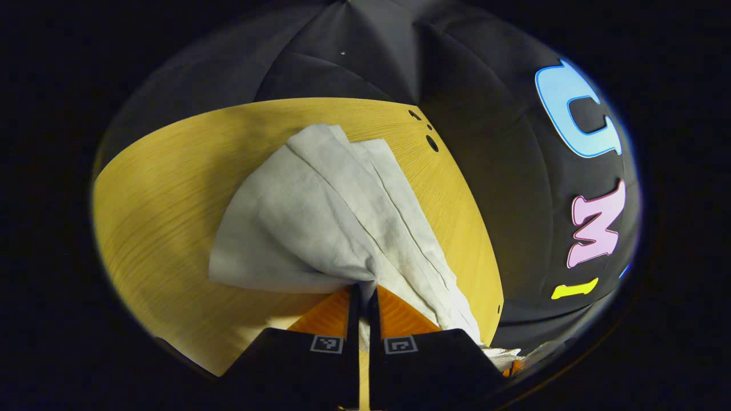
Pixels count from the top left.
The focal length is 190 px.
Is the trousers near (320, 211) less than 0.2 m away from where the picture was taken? yes
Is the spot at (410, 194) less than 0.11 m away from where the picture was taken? no
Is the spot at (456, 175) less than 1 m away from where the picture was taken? yes
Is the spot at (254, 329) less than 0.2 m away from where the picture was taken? yes
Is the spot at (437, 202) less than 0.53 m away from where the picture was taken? yes
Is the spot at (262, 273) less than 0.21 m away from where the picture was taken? yes
